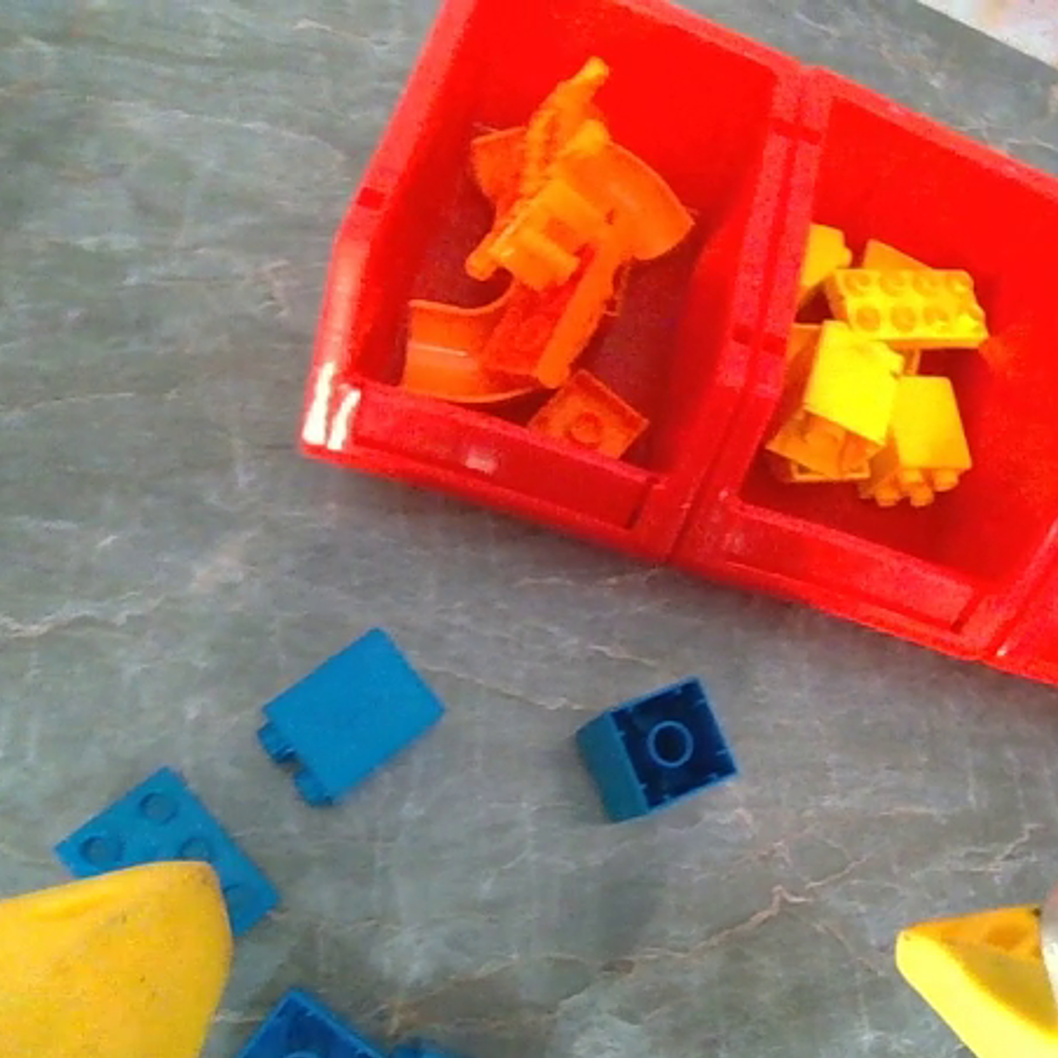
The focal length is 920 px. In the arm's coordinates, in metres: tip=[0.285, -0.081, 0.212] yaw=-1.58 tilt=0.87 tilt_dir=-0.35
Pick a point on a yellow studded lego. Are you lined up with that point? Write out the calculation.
Yellow studded lego: at (834, 431)
Spot straight below the gripper: (434, 906)
Offset right in the picture: about 0.117 m
Offset up in the picture: about 0.151 m
Picture right, in the arm's axes = (cos(yaw), sin(yaw)) = (cos(-1.58), sin(-1.58)) = (-0.009, -1.000)
Picture up, in the arm's axes = (-sin(yaw), cos(yaw)) = (1.000, -0.009)
Move = offset right * picture right + offset up * picture up = 0.117 * (-0.009, -1.000) + 0.151 * (1.000, -0.009) = (0.150, -0.118) m
New position = tip + move = (0.285, -0.081) + (0.150, -0.118) = (0.435, -0.199) m
Distance to move = sqrt(0.150^2 + (-0.118)^2) = 0.191 m
Lined up (within 0.02 m)? 0.191 >= 0.02, so no
